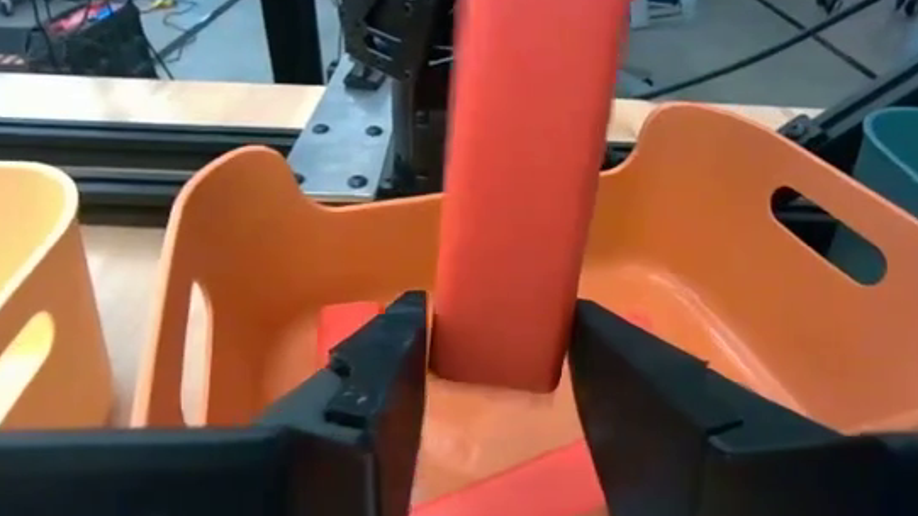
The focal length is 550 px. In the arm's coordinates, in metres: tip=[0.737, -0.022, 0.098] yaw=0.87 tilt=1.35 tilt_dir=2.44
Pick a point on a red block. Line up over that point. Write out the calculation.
Red block: at (530, 143)
Spot straight below the gripper: (508, 327)
Gap right in the image ≈ 0.001 m
Gap up in the image ≈ 0.000 m
Image right, in the arm's axes = (cos(yaw), sin(yaw)) = (cos(0.87), sin(0.87)) = (0.645, 0.764)
Image up, in the arm's axes = (-sin(yaw), cos(yaw)) = (-0.764, 0.645)
Move = gap right * image right + gap up * image up = 0.001 * (0.645, 0.764) + 0.000 * (-0.764, 0.645) = (0.001, 0.001) m
Target = tip + move = (0.737, -0.022) + (0.001, 0.001) = (0.738, -0.021) m
Length of the move = sqrt(0.001^2 + 0.001^2) = 0.001 m
Lined up before moving (within 0.02 m)? 0.001 < 0.02, so yes
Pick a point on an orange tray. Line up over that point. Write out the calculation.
Orange tray: at (725, 175)
Spot straight below the gripper: (508, 327)
Gap right in the image ≈ 0.092 m
Gap up in the image ≈ 0.108 m
Image right, in the arm's axes = (cos(yaw), sin(yaw)) = (cos(0.87), sin(0.87)) = (0.645, 0.764)
Image up, in the arm's axes = (-sin(yaw), cos(yaw)) = (-0.764, 0.645)
Move = gap right * image right + gap up * image up = 0.092 * (0.645, 0.764) + 0.108 * (-0.764, 0.645) = (-0.023, 0.140) m
Target = tip + move = (0.737, -0.022) + (-0.023, 0.140) = (0.714, 0.118) m
Length of the move = sqrt((-0.023)^2 + 0.140^2) = 0.142 m
Lined up before moving (within 0.02 m)? 0.142 >= 0.02, so no
